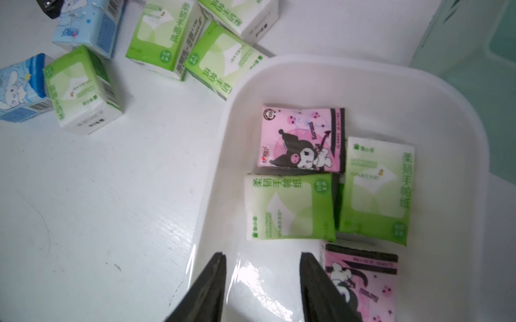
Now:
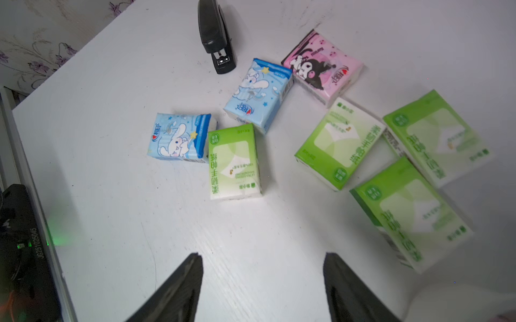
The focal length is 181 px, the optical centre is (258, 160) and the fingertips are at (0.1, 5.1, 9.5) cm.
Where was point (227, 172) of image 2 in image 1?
[68, 96]
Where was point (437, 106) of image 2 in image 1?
out of view
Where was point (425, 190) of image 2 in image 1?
[229, 39]
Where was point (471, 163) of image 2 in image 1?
[259, 5]
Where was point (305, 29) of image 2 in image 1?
out of view
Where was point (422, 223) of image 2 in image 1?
[231, 65]
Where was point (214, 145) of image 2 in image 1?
[50, 77]
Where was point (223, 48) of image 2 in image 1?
out of view
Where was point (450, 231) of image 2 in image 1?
[251, 62]
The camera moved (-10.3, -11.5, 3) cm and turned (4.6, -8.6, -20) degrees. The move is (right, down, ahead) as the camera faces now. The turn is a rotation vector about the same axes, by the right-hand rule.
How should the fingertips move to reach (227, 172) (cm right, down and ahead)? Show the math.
Match in image 1: (68, 96)
Lens distortion: small
Without the rotation = (68, 96) rotated by (-4.6, 8.6, 20) degrees = (147, 71)
Parallax in y = 71 - 172 = -101 px
Pixels from centre = 71 - 160 = -89 px
Depth = (focal length · move down - pixels from centre · move ahead) / parallax = (181 · (-11.5) - (-89) · 3) / (-101) = (-2081.5 - (-267)) / (-101) = -1814.5 / (-101) = 18.0 cm
Right of the camera = (x - centre x) · depth / focal length = (227 - 258) · 18.0 / 181 = -3.1 cm
Down from the camera = (y - centre y) · depth / focal length = (172 - 160) · 18.0 / 181 = 1.2 cm
From the fingertips = (right, down, depth) - fingertips = (-3.1, 1.2, 18.0) - (0.1, 5.1, 9.5) = (-3.2, -3.9, 8.5) cm
Between the fingers? no
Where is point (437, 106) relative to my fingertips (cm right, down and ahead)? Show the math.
Match in image 1: out of view, so can't triangulate
Depth ≈ 16.3 cm
Right of the camera ≈ 16.2 cm
Down from the camera ≈ -4.5 cm
From the fingertips = (right, down, depth) - fingertips = (16.2, -4.5, 16.3) - (0.1, 5.1, 9.5) = (16.1, -9.6, 6.8) cm
Between the fingers? no
